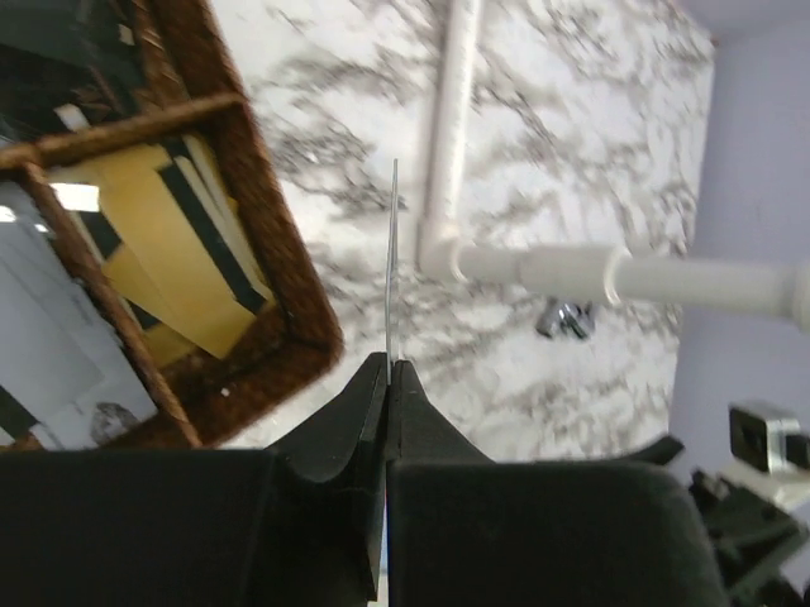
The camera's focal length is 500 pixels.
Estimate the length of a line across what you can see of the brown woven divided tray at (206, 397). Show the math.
True span ≈ 12.0 cm
Edge pixels: (66, 266), (276, 181)
Apparent span = √((276 − 66)² + (266 − 181)²) = 227 px
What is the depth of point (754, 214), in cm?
71.0
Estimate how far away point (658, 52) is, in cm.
62.9
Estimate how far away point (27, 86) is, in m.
0.23
